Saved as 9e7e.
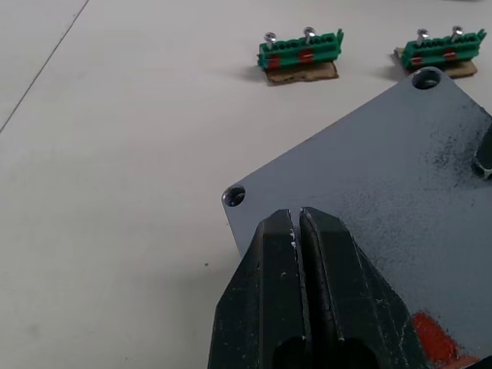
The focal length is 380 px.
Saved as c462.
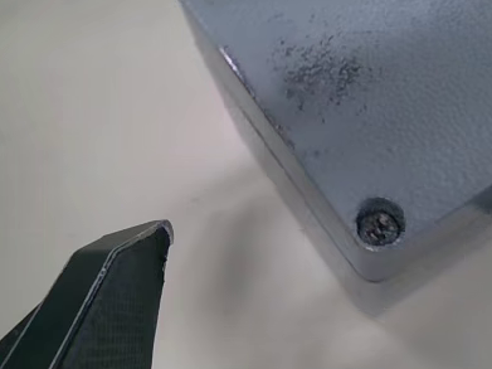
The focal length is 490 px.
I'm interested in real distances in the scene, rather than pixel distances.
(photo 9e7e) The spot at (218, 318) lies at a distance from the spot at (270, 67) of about 17.7 cm.
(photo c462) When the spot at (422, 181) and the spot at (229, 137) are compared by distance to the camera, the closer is the spot at (422, 181).
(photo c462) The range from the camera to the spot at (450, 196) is 8.0 cm.
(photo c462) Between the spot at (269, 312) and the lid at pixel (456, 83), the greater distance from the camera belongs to the spot at (269, 312).
